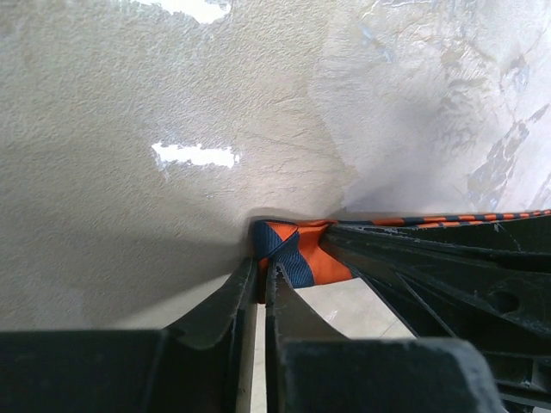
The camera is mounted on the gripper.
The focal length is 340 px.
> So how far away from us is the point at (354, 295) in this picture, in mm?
238
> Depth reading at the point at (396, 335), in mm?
338
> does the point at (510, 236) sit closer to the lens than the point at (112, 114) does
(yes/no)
No
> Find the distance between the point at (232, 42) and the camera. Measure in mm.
103
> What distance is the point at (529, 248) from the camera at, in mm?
122
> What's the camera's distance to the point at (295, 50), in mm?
118
